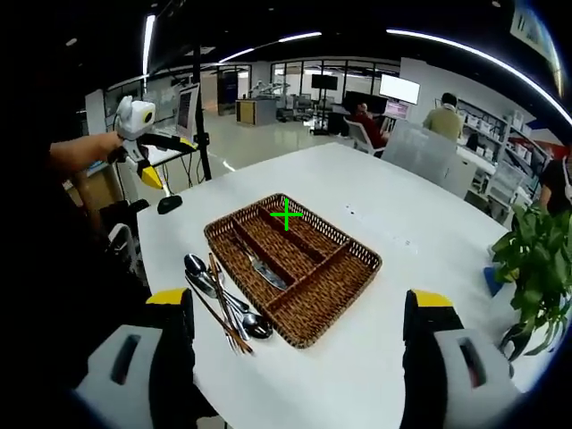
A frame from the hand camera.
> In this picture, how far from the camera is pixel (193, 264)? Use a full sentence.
Measured from the camera, pixel (193, 264) is 0.37 m away.
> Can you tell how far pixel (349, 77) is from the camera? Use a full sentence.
Looking through the camera, pixel (349, 77) is about 4.89 m away.
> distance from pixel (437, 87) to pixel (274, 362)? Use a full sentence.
Measured in 3D, the distance from pixel (437, 87) to pixel (274, 362) is 5.77 m.
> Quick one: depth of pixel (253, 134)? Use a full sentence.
From the lens, pixel (253, 134) is about 4.14 m away.
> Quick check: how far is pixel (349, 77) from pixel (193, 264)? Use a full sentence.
The real-world distance between pixel (349, 77) and pixel (193, 264) is approximately 6.59 m.
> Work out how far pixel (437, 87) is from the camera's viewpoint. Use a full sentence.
Looking through the camera, pixel (437, 87) is about 3.09 m away.
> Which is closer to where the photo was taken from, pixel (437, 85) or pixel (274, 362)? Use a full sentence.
Of pixel (437, 85) and pixel (274, 362), the one in front from the camera's view is pixel (274, 362).
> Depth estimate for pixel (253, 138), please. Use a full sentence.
The image puts pixel (253, 138) at a depth of 3.87 m.
